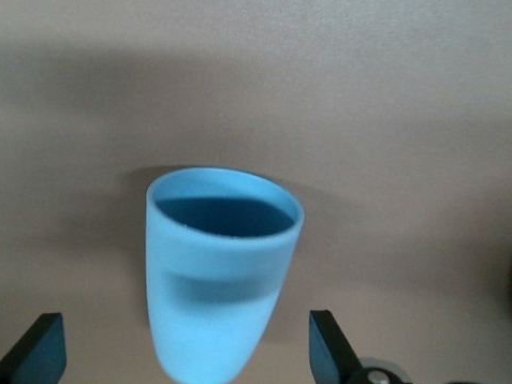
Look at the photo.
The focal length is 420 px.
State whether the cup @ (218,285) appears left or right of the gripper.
Right
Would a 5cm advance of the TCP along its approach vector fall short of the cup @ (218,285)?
No
